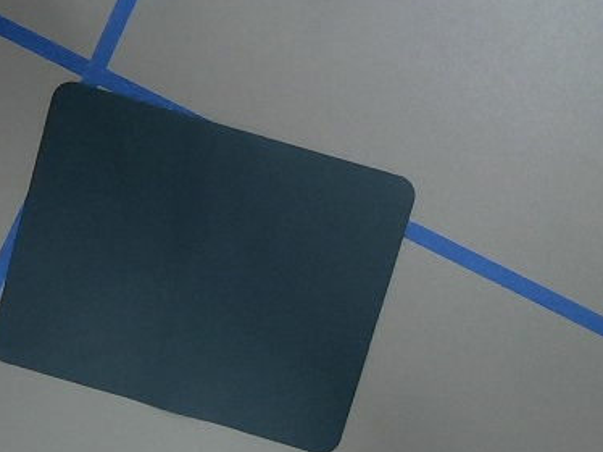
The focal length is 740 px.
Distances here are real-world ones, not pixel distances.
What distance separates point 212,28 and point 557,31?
18.7 cm

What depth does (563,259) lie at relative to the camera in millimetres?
426

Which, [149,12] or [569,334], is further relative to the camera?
[569,334]

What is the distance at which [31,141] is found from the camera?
0.406 meters

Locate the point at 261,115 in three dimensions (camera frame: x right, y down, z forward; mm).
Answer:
(-22, -61, 411)

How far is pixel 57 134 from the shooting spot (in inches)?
16.00

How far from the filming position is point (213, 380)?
1.386ft

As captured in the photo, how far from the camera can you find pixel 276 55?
1.341 feet

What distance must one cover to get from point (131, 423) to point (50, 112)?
0.183m

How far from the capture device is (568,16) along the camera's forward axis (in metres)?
0.415

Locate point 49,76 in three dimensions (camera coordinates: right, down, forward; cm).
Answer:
(-14.0, -8.3, 40.4)

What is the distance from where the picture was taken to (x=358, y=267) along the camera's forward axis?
0.421 meters

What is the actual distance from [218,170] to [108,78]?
7.9 centimetres

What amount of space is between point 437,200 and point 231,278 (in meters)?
0.123

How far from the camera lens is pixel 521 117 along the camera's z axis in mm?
418

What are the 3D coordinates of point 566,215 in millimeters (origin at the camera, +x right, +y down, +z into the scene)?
(146, -6, 424)

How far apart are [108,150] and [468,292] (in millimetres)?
216

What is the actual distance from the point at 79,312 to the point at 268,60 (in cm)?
17.7

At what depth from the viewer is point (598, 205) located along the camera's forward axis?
425 millimetres
